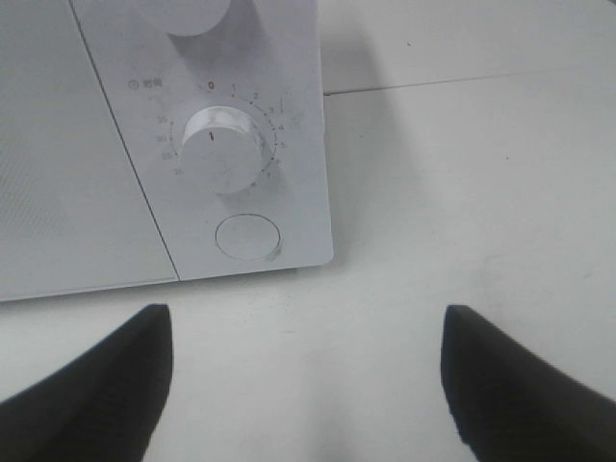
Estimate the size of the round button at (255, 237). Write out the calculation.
True size: about 3.5 cm
Endpoints: (216, 237), (280, 237)
Size in pixels = 280 - 216 = 64 px
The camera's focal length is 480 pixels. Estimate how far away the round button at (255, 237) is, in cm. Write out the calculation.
Distance = focal length * true size / size in pixels = 480 * 3.5 / 64 = 26.2 cm
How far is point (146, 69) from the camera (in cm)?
20.3
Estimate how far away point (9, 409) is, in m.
0.071
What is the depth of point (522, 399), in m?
0.084
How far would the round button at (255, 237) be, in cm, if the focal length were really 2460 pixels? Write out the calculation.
Distance = focal length * true size / size in pixels = 2460 * 3.5 / 64 = 134.5 cm
